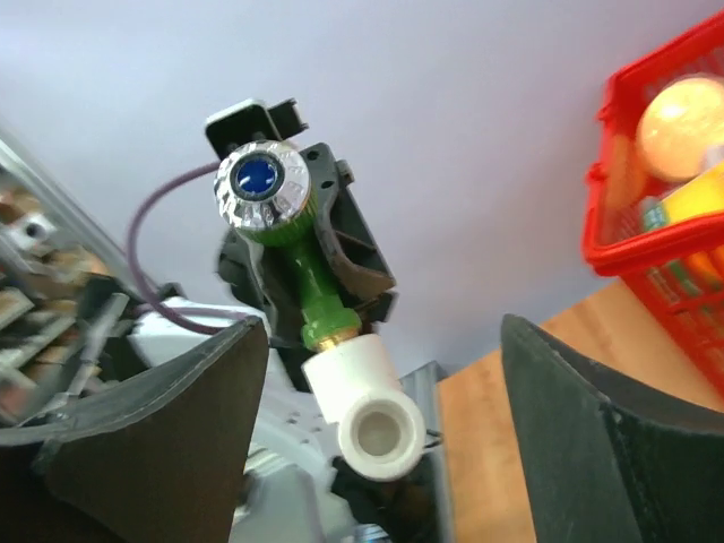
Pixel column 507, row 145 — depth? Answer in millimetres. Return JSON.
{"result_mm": 694}
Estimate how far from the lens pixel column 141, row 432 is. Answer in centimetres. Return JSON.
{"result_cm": 7.7}
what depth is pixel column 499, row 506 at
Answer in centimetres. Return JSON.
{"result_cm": 53.0}
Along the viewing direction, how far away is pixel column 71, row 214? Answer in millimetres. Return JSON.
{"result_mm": 768}
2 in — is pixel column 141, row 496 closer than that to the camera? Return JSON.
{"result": false}
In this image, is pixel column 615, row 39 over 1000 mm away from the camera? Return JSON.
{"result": false}
